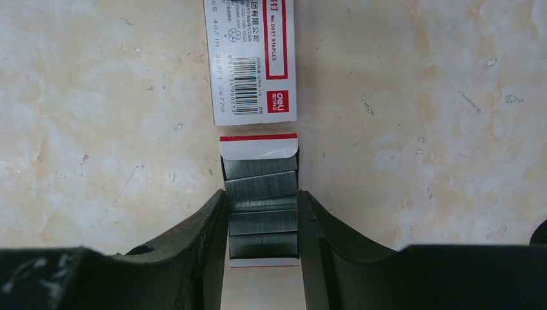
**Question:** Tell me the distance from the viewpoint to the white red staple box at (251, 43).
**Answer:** 4.8 inches

